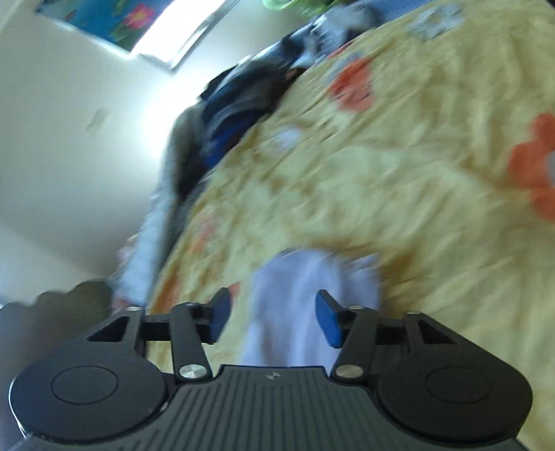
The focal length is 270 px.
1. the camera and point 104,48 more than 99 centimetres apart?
Yes
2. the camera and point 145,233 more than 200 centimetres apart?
No
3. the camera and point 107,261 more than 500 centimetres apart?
No
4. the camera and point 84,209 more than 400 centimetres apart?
No
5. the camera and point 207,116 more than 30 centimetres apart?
Yes
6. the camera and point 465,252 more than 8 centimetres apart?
Yes
